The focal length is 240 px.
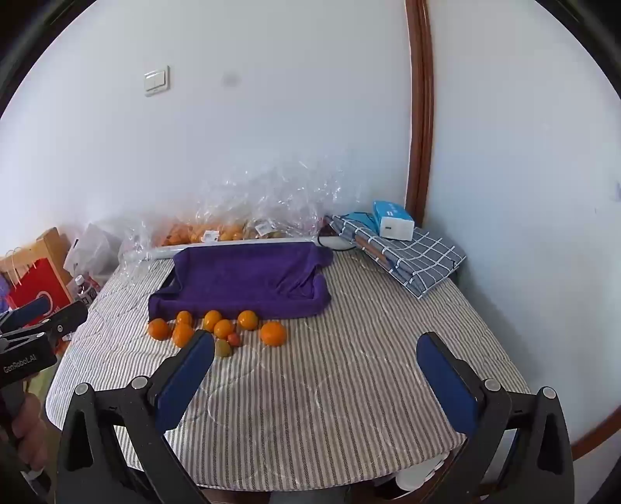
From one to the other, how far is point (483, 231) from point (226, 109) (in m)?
0.744

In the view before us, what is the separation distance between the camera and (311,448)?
22.7 centimetres

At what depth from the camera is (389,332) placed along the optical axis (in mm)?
381

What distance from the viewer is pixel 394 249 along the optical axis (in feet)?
1.649

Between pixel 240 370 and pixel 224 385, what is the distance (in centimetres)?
3.4

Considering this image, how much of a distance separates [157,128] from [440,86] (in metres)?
0.841

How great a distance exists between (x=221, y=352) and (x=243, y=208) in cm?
43.9

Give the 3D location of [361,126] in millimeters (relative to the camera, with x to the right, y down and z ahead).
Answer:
(139, -406, 615)

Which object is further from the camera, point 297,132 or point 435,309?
point 297,132

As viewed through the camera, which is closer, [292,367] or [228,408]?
[228,408]

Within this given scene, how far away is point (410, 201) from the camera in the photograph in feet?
2.431

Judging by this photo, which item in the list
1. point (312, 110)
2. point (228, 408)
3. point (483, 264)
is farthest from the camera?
point (312, 110)

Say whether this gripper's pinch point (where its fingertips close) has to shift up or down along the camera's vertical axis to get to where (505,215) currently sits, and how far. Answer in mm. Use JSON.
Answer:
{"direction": "up", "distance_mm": 140}

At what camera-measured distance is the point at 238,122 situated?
562mm

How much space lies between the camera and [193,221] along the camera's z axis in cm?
65.9

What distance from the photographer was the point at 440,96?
49.3 centimetres

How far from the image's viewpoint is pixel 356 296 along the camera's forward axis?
458mm

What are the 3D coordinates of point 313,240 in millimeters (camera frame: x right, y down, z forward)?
(-3, -57, 571)

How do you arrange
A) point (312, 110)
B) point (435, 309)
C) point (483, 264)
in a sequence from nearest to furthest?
point (435, 309), point (483, 264), point (312, 110)

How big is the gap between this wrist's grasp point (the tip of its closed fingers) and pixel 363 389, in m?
0.226

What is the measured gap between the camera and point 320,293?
419 mm

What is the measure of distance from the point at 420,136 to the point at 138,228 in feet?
2.771

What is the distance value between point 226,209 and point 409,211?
0.586 m

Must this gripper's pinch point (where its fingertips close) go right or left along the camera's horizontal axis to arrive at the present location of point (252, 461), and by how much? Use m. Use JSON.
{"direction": "left", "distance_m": 0.076}

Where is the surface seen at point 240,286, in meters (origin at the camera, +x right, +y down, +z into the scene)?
(-0.151, 0.046, 0.473)

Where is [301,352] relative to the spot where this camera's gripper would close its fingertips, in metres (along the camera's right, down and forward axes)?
(-0.021, 0.101, 0.221)
